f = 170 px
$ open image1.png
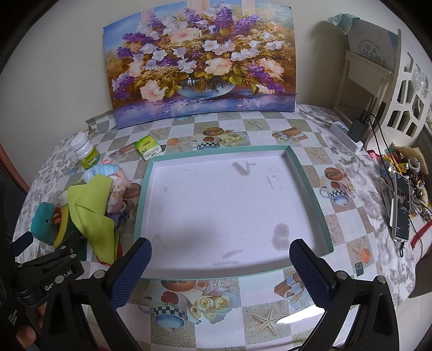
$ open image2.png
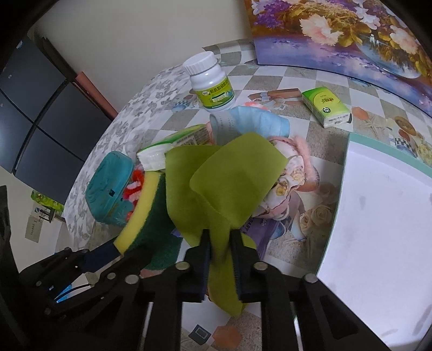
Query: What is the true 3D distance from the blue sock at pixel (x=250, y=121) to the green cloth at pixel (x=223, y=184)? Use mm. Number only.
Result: 67
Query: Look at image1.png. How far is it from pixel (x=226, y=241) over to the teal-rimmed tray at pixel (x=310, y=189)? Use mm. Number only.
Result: 170
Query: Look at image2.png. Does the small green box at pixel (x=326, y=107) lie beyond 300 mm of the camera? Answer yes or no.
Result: No.
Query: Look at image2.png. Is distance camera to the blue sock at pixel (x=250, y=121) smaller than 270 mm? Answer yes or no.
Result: Yes.
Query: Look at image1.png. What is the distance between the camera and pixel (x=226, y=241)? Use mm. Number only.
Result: 243
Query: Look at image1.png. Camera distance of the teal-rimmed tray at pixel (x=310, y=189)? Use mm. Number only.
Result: 261
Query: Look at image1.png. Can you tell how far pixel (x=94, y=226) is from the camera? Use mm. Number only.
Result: 207
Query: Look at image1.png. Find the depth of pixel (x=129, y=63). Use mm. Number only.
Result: 335
